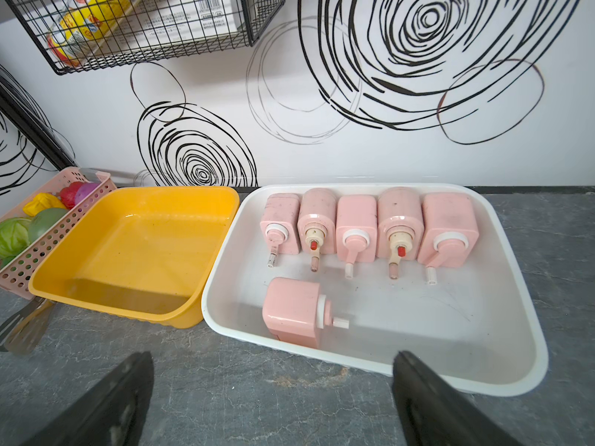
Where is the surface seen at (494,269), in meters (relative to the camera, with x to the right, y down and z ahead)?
(0.225, 0.050, 0.314)

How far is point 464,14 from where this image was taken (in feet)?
1.120

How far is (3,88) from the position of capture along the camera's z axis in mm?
524

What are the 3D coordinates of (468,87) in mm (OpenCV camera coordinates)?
(247, -185, 394)

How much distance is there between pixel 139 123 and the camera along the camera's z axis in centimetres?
54.8

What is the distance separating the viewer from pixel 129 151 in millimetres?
609

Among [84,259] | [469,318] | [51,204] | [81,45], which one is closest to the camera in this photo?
[81,45]

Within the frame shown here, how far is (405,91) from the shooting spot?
1.351 ft

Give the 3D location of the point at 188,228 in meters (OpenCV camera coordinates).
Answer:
(-0.231, 0.010, 0.503)

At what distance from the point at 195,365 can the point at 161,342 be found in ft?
0.238

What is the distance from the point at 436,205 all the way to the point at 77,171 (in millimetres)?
816

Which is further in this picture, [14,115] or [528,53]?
[14,115]

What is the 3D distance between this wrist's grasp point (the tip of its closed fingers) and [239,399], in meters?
0.267

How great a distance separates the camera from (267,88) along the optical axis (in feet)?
1.462

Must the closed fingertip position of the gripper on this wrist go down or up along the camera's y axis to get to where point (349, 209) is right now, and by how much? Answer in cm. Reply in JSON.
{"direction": "up", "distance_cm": 6.8}

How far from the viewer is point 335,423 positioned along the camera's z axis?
11.04 inches

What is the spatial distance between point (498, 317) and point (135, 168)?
78.9 cm

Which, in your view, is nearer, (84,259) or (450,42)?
(450,42)

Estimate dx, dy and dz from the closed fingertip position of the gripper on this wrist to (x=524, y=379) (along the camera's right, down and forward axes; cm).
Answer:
(19.5, 7.0, 13.2)

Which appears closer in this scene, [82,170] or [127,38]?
[127,38]

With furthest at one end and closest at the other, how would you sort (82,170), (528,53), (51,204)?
(82,170), (51,204), (528,53)

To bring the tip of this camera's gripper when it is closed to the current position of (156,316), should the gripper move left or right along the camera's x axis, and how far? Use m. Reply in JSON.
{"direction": "left", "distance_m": 0.175}

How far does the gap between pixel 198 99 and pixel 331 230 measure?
36.7cm

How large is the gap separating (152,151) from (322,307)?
1.856ft

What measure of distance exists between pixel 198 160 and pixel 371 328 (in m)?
0.498

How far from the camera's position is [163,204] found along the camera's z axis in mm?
519

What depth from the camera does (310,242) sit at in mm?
361
